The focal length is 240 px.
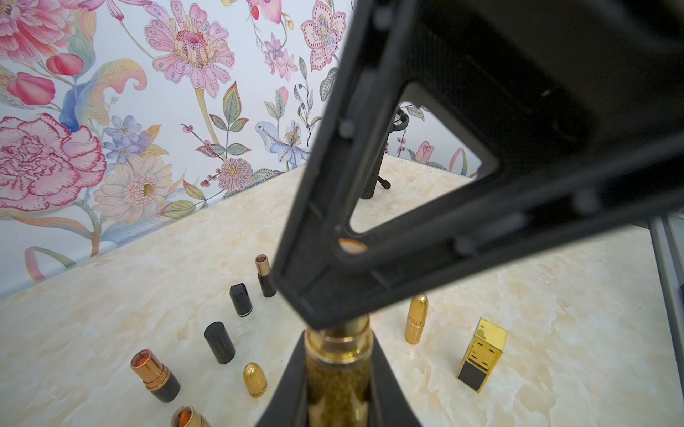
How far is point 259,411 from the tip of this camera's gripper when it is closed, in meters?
0.216

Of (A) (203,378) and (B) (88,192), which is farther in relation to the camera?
(B) (88,192)

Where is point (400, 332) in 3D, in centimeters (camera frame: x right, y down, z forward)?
(7.6, 14.6, 29.9)

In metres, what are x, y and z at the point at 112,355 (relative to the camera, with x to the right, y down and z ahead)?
(-0.272, 0.167, 0.288)

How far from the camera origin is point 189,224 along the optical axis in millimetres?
493

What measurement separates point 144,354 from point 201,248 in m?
0.230

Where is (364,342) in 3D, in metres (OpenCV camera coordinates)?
(0.007, 0.035, 0.066)

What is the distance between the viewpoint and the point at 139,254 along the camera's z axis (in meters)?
0.425

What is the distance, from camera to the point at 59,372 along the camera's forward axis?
275mm

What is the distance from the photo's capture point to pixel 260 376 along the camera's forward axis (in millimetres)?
242

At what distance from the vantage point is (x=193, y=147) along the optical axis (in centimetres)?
51.7

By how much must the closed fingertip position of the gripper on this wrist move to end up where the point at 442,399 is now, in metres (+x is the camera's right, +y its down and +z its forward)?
(0.105, 0.131, 0.148)

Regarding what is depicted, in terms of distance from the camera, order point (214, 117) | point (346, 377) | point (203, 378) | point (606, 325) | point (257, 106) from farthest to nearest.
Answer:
point (257, 106), point (214, 117), point (606, 325), point (203, 378), point (346, 377)

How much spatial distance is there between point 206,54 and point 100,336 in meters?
0.476

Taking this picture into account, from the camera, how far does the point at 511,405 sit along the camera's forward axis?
238 mm

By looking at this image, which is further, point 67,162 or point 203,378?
point 67,162

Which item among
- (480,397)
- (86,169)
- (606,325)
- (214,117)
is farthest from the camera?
(214,117)

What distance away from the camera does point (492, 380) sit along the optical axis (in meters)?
0.255

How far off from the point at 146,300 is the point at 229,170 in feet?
1.060

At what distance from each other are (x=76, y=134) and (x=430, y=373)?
60.5 cm

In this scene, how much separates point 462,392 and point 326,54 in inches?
29.70

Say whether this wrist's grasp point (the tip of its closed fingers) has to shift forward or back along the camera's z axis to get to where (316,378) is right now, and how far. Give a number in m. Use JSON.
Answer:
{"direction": "back", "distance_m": 0.028}

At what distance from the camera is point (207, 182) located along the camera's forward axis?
0.563m

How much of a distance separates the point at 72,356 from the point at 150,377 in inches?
6.27

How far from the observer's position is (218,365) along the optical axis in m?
0.275

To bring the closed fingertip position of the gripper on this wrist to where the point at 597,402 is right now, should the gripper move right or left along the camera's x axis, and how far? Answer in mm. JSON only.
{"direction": "right", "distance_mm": 256}
